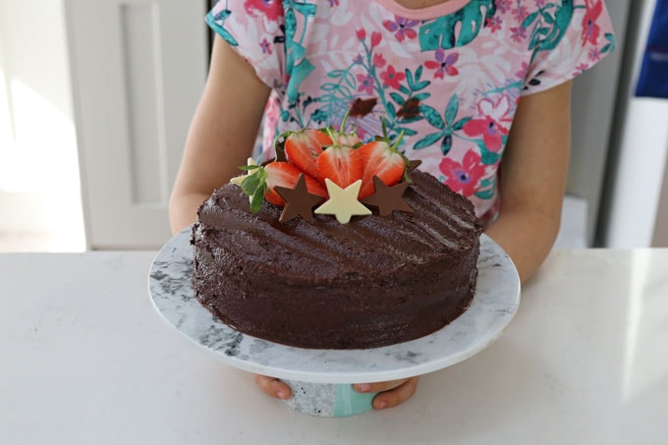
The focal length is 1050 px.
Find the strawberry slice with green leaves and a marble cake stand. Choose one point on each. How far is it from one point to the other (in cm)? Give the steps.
Strawberry slice with green leaves: at (274, 179), depth ≈ 86.8 cm
Marble cake stand: at (334, 363), depth ≈ 79.5 cm
Offset in the image plane ≈ 15.1 cm
Depth offset = 86.8 - 79.5 = 7.3 cm
Total distance = √(offset in the image plane² + depth offset²) = √(15.1² + 7.3²) = 16.8 cm
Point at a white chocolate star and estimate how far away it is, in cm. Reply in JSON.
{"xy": [343, 201], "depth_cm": 84.7}
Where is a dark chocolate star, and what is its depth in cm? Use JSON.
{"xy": [298, 200], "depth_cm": 83.9}
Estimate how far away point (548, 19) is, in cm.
120.1
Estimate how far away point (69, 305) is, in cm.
100.4
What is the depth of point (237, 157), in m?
1.205
